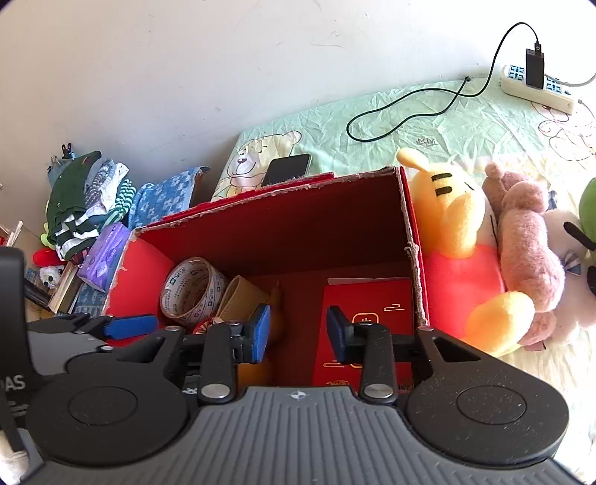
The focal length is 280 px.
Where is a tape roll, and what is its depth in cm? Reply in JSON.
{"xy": [193, 290], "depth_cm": 33.3}
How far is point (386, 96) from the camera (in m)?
0.472
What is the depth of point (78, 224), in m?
0.481
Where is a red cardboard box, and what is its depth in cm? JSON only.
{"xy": [303, 234], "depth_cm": 25.3}
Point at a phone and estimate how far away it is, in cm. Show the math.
Pixel: (284, 169)
Edge pixels: (265, 173), (309, 163)
Size in pixels = √((309 − 265)² + (173 − 163)²) = 45 px
Real size ≈ 7.3 cm
Distance = focal length × real size / size in pixels = 280 × 7.3 / 45 = 45.4 cm
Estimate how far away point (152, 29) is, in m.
0.369
